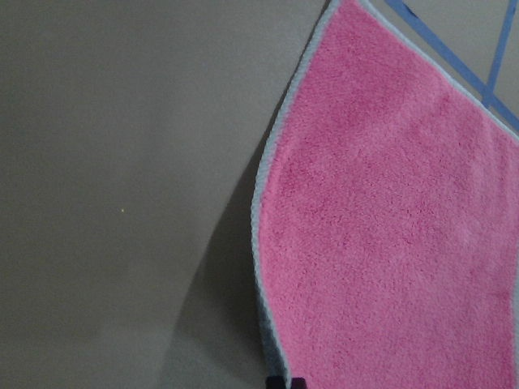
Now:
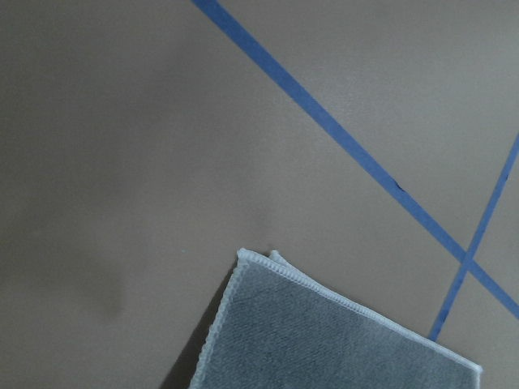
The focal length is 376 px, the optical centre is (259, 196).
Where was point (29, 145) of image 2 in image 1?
out of view
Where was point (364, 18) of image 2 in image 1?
out of view
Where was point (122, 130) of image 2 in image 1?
out of view
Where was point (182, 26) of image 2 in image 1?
out of view
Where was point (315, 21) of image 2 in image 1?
out of view
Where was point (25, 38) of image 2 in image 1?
out of view
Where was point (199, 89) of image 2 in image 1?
out of view
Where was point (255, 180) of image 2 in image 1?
out of view
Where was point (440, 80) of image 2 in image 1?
out of view
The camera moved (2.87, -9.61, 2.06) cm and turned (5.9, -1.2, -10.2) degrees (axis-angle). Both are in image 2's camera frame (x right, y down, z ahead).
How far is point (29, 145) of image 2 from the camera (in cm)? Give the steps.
Match in image 1: out of view, so can't triangulate
Depth ≈ 16.3 cm
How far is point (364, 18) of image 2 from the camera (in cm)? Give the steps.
Match in image 1: out of view, so can't triangulate
Depth ≈ 24.2 cm
